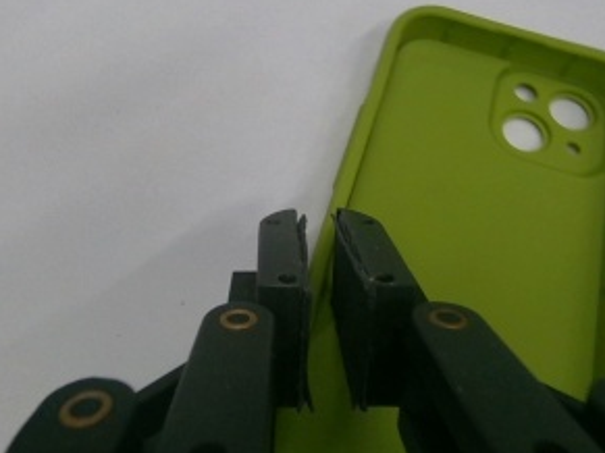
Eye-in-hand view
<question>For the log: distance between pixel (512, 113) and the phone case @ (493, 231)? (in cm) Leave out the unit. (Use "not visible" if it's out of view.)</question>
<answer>4.8</answer>
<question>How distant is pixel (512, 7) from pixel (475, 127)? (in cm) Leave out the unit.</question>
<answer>5.5</answer>
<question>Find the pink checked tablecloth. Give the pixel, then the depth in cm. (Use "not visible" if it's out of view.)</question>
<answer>not visible</answer>
